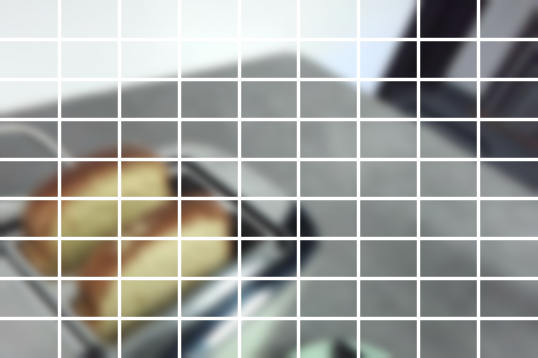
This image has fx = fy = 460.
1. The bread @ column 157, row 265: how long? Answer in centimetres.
10.2 centimeters
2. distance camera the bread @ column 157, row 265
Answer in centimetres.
25.7 centimeters
